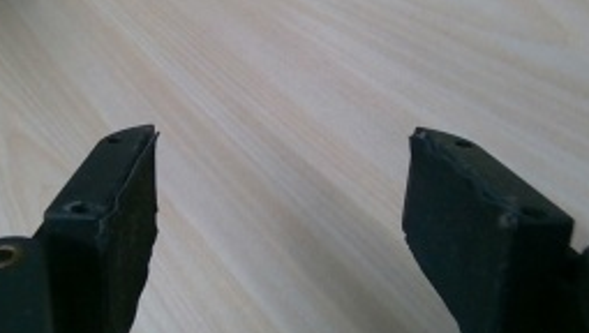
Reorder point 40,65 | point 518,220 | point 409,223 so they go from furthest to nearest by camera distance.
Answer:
point 40,65 > point 409,223 > point 518,220

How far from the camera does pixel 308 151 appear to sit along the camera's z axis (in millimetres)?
177

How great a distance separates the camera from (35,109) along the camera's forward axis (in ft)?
0.712

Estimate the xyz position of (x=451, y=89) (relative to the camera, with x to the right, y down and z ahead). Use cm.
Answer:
(5.2, -2.6, 17.4)

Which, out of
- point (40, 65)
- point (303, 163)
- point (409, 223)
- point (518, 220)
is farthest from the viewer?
point (40, 65)

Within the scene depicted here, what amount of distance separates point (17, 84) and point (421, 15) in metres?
0.185

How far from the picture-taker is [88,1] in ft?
0.784

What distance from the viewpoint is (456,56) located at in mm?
178

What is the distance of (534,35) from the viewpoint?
17.5 centimetres

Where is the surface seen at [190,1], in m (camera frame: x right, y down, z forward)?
(-0.048, -0.076, 0.221)

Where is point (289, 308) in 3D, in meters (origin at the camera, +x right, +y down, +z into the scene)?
(-0.002, 0.043, 0.157)

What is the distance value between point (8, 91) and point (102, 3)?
0.063 meters

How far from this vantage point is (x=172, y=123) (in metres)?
0.195

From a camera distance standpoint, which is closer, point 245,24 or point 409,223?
point 409,223

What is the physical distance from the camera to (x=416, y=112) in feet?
0.570

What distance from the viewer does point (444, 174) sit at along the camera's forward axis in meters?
0.091

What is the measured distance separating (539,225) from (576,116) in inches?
4.14

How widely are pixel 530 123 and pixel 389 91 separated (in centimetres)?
4.4

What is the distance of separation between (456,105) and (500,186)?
97mm

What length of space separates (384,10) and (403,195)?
0.246ft

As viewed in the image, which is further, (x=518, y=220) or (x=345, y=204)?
(x=345, y=204)

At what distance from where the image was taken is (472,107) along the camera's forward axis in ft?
0.557

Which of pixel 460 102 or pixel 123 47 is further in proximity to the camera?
pixel 123 47
